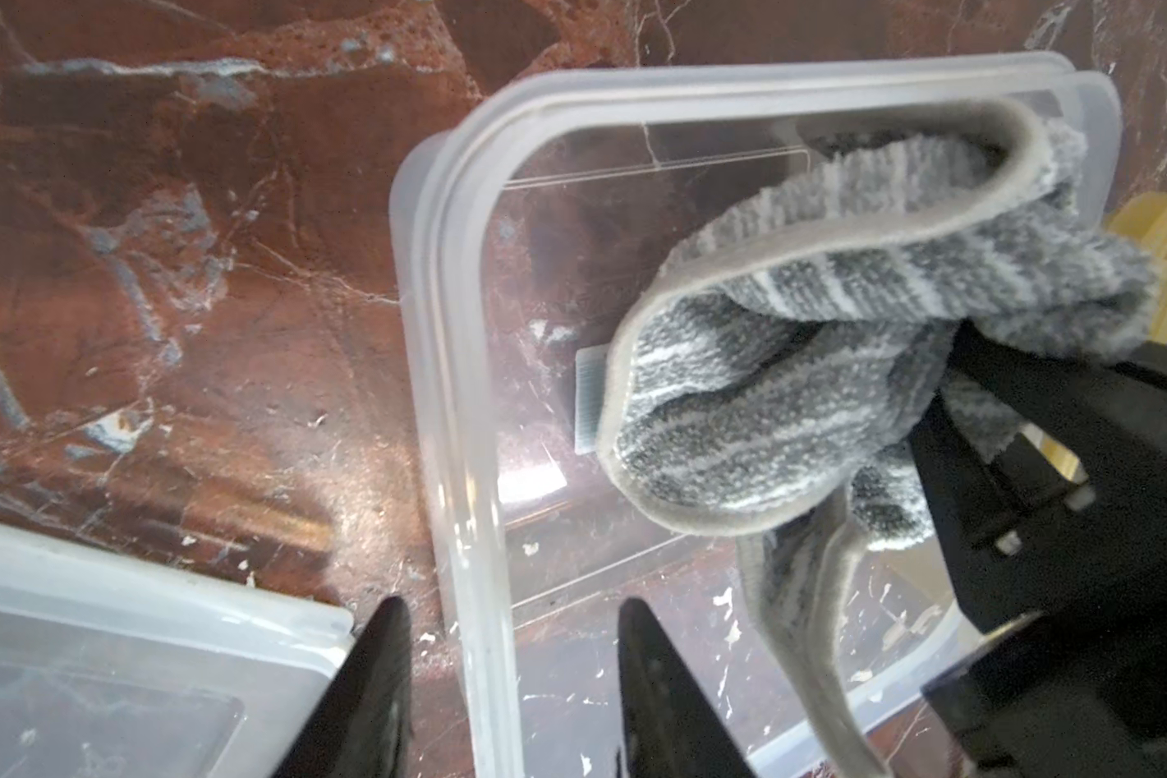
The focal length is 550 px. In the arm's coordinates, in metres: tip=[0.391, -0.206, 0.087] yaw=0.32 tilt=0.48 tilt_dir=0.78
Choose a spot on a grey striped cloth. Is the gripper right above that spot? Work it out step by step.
Grey striped cloth: at (802, 374)
Going straight down, the gripper lands at: (414, 439)
Gap right in the picture ~ 0.080 m
Gap up in the picture ~ 0.026 m
Picture right, in the arm's axes = (cos(yaw), sin(yaw)) = (cos(0.32), sin(0.32)) = (0.949, 0.315)
Picture up, in the arm's axes = (-sin(yaw), cos(yaw)) = (-0.315, 0.949)
Move = gap right * picture right + gap up * picture up = 0.080 * (0.949, 0.315) + 0.026 * (-0.315, 0.949) = (0.068, 0.050) m
Target = tip + move = (0.391, -0.206) + (0.068, 0.050) = (0.459, -0.156) m
Distance to move = sqrt(0.068**2 + 0.050**2) = 0.084 m
Lined up (within 0.02 m)? 0.084 >= 0.02, so no
